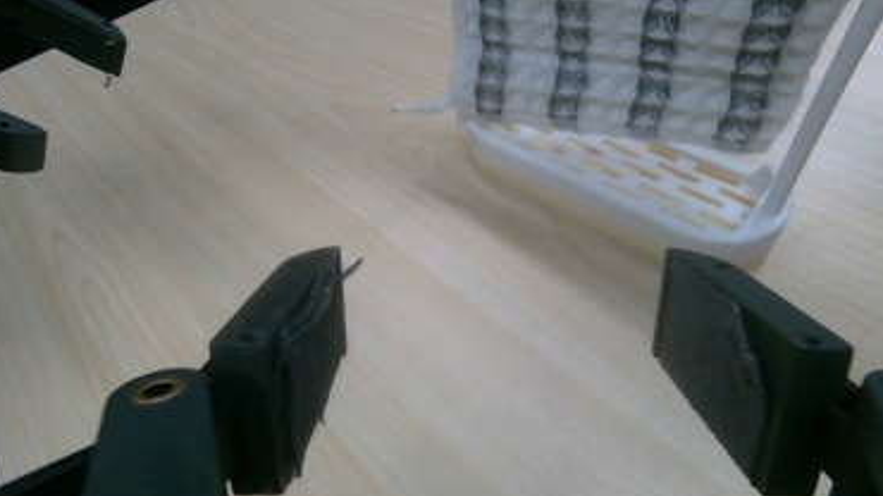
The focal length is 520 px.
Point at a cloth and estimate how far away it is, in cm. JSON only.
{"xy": [616, 48], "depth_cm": 20.0}
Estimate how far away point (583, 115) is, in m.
0.222
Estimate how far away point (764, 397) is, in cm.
7.1
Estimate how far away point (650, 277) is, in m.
0.236
